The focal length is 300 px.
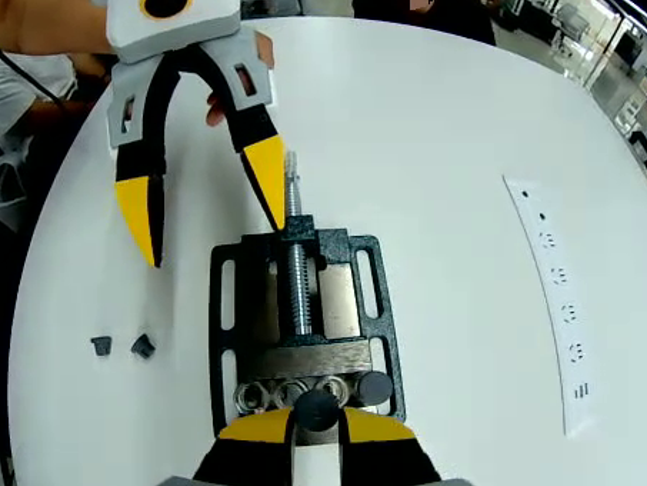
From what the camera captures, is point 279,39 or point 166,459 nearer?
point 166,459

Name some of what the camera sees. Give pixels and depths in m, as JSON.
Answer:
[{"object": "black vise", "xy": [296, 289], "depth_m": 0.193}, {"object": "dark rubber stopper", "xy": [314, 412], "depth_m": 0.107}, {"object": "white power strip", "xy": [562, 302], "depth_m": 0.239}, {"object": "seated stopper", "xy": [376, 388], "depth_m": 0.144}]

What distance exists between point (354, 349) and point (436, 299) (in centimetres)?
9.9

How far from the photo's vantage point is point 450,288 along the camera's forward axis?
0.239 m

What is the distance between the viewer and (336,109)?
0.336 metres

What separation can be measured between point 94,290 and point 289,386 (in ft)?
0.671

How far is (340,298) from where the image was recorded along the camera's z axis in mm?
204

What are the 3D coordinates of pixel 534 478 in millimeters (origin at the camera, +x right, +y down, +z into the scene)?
(195, 205, 156)

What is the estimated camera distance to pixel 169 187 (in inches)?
10.67

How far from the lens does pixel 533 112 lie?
1.319ft

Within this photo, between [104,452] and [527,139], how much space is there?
2.024 feet

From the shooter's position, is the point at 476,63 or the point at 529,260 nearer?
the point at 529,260

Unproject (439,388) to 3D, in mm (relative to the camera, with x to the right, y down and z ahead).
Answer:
(90, 109, 200)

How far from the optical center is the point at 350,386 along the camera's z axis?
0.510 ft

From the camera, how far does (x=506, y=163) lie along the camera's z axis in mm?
322

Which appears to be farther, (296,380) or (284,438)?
(296,380)

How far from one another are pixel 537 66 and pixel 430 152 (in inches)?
24.40

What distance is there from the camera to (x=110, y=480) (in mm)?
139
